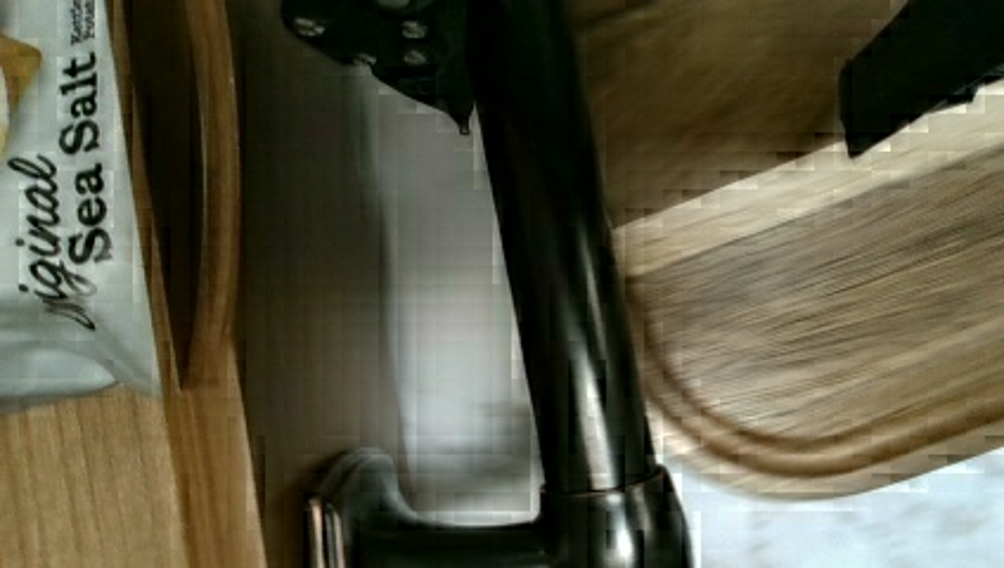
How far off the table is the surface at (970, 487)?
Its height is 0.000 meters.
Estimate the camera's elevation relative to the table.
The camera is at 0.217 meters.
